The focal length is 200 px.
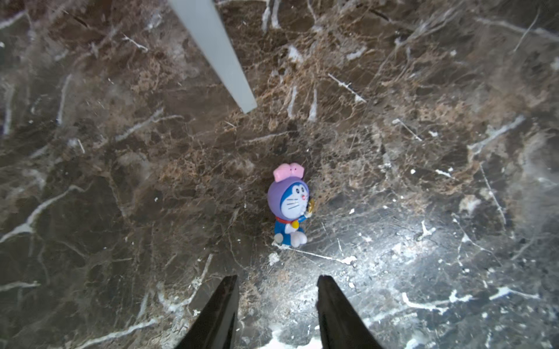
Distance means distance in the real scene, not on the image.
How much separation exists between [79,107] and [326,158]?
212 millimetres

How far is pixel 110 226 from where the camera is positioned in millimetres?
162

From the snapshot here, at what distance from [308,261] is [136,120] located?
17.5 cm

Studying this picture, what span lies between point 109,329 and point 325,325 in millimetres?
187

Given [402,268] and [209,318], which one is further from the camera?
[402,268]

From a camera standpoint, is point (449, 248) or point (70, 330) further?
point (70, 330)

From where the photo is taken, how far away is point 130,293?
0.159 m

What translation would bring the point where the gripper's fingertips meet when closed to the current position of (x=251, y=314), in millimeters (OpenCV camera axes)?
(-20, 51, 55)

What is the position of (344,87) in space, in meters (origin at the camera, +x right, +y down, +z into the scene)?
(0.051, -0.062, 0.148)

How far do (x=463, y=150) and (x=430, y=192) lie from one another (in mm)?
36

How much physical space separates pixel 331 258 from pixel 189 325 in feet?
0.401

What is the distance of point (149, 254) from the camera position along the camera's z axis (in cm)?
15.8

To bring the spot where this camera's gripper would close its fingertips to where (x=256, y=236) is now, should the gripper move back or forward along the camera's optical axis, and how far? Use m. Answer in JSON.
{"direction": "forward", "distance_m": 0.056}

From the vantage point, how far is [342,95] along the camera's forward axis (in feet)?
0.487

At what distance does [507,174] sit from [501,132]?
2.8 centimetres

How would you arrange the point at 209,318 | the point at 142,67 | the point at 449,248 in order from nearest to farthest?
the point at 209,318, the point at 449,248, the point at 142,67

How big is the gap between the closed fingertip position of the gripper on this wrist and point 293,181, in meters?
0.056

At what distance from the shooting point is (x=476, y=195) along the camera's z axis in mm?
139

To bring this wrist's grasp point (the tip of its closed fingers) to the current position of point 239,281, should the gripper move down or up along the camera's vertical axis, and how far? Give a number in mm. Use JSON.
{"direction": "down", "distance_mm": 27}

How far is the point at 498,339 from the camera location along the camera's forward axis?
0.447 ft

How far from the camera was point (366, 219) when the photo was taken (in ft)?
0.476

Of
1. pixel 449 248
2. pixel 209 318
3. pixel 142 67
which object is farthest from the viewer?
pixel 142 67

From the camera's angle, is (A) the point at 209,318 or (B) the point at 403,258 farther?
(B) the point at 403,258

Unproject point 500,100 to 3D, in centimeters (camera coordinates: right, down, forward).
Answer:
(15.9, -4.9, 13.9)

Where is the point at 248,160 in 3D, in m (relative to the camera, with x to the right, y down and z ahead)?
(-0.023, -0.010, 0.153)

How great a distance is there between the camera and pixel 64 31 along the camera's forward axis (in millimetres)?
170

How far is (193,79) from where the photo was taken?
0.520 feet
